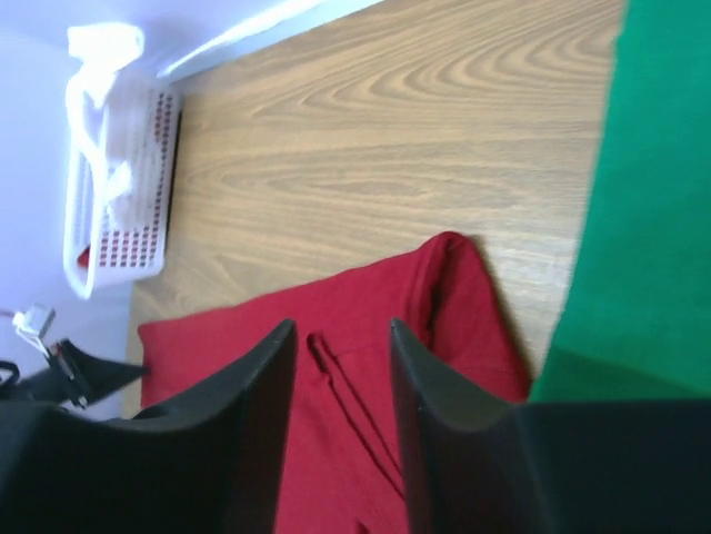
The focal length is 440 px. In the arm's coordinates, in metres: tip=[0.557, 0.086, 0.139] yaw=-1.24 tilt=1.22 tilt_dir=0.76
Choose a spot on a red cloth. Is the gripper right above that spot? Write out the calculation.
Red cloth: at (341, 486)
Where the gripper would land: (518, 328)
Gap right in the picture ≈ -0.149 m
Gap up in the picture ≈ -0.113 m
Picture right, in the arm's axes = (cos(yaw), sin(yaw)) = (cos(-1.24), sin(-1.24)) = (0.325, -0.946)
Picture up, in the arm's axes = (-sin(yaw), cos(yaw)) = (0.946, 0.325)
Move = gap right * picture right + gap up * picture up = -0.149 * (0.325, -0.946) + (-0.113) * (0.946, 0.325) = (-0.155, 0.104) m
Goal = tip + move = (0.557, 0.086) + (-0.155, 0.104) = (0.402, 0.190) m
Distance to move = sqrt((-0.155)^2 + 0.104^2) = 0.187 m
Lined up (within 0.02 m)? 0.187 >= 0.02, so no
